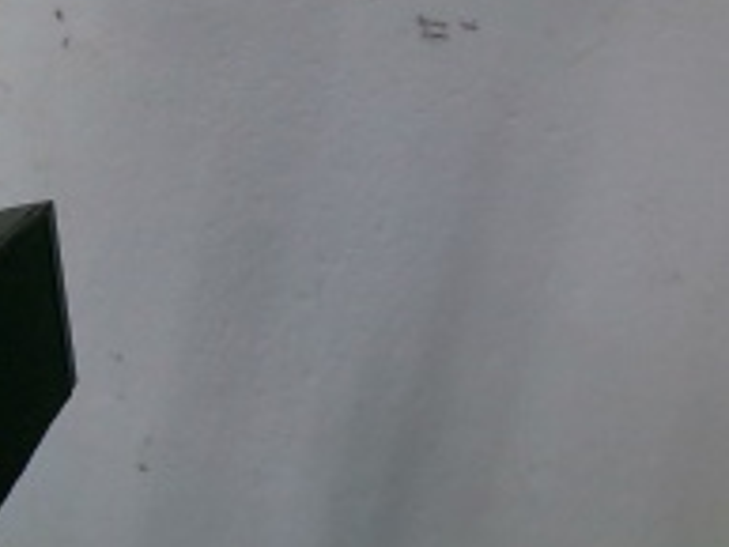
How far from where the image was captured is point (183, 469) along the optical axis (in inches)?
9.22

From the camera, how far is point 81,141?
226 millimetres

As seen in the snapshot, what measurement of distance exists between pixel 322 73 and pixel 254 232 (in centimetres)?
4.7

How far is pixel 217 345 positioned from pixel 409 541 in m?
0.076

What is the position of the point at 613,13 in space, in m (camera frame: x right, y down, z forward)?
(0.065, -0.068, 0.209)

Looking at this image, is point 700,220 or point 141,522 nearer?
point 700,220

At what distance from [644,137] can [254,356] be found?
120mm

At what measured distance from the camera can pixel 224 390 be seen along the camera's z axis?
0.230m

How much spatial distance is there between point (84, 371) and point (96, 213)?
45mm

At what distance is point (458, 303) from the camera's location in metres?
0.222

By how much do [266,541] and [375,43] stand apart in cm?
14.1

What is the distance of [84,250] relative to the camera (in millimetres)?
229

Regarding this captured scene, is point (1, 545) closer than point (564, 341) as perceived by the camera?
No

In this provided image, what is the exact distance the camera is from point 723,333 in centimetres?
21.6

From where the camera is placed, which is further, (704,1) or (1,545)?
(1,545)

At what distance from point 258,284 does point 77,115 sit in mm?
69

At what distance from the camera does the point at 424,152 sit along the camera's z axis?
8.57 inches

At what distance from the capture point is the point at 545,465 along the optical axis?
0.225 m

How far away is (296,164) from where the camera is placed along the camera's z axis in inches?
8.70

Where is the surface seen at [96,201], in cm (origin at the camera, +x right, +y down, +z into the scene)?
(-7.5, -2.0, 22.7)

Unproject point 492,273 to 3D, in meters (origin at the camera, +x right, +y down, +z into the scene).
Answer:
(0.034, 0.000, 0.220)
